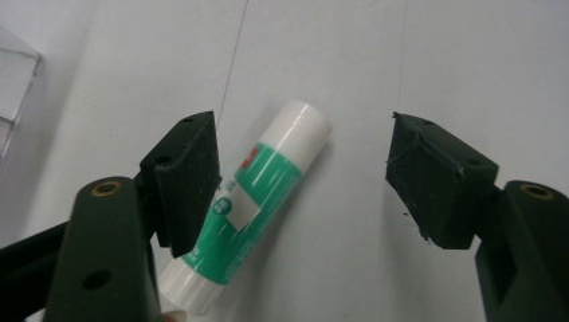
On screen, is the white cap at pixel <297, 133> positioned down or up compared with the green glue stick at pixel <251, 195>?
up
At a 0.035 m opening, is the white cap at pixel <297, 133> too wide for the gripper fingers? Reply YES or NO.
NO.
